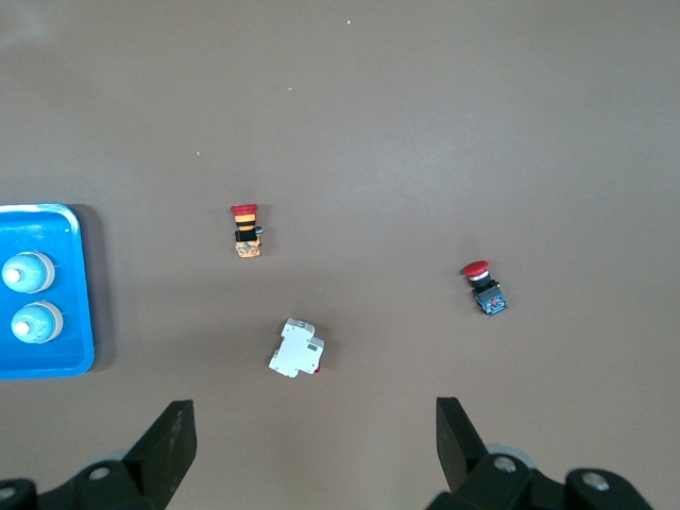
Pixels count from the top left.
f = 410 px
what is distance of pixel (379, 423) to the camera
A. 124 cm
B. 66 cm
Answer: B
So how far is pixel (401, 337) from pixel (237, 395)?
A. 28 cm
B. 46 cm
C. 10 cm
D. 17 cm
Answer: A
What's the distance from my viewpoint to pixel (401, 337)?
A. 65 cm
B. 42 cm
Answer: A
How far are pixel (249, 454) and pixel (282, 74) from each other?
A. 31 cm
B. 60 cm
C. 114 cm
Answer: B
